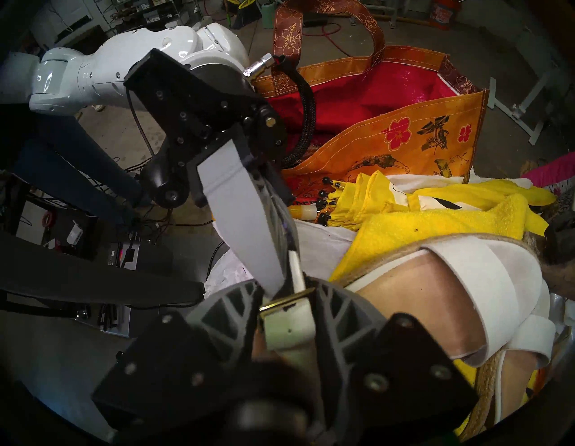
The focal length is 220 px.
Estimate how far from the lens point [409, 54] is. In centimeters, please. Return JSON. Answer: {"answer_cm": 32.6}
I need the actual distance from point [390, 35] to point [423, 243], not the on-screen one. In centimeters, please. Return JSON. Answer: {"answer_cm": 240.6}
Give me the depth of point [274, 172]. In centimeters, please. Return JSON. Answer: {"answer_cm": 13.1}
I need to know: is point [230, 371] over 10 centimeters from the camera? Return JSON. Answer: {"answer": false}
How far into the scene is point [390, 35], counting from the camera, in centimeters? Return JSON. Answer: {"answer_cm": 167.2}
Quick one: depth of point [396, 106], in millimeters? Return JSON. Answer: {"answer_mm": 387}
